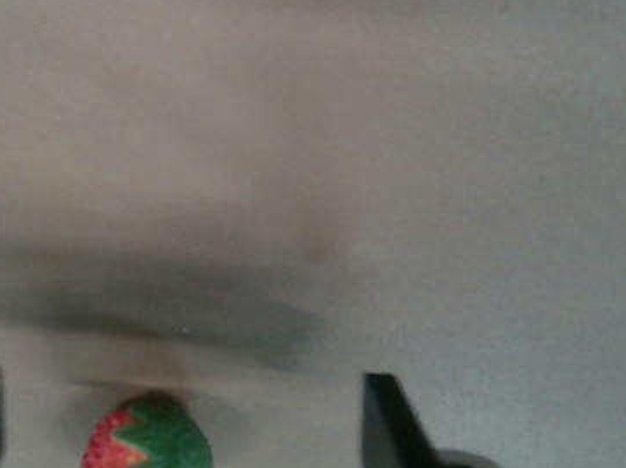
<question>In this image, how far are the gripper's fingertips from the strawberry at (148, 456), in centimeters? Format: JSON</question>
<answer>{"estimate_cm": 1.8}</answer>
